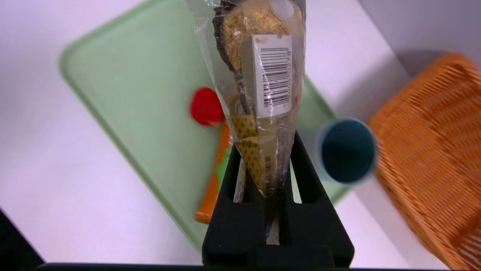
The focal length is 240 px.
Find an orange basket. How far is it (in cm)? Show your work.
Pixel: (426, 124)
Edge pixels: (425, 70), (425, 247)
Apparent size = 247 - 70 = 177 px
True size: about 26.5 cm
Depth = focal length * true size / apparent size = 240 * 26.5 / 177 = 35.9 cm
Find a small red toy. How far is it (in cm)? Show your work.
Pixel: (206, 107)
Edge pixels: (207, 87), (207, 125)
Apparent size = 125 - 87 = 38 px
True size: about 5.0 cm
Depth = focal length * true size / apparent size = 240 * 5.0 / 38 = 31.6 cm
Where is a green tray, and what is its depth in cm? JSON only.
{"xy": [134, 72], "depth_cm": 32.1}
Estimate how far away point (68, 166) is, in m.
0.298
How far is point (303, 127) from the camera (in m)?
0.362
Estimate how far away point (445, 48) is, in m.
0.350
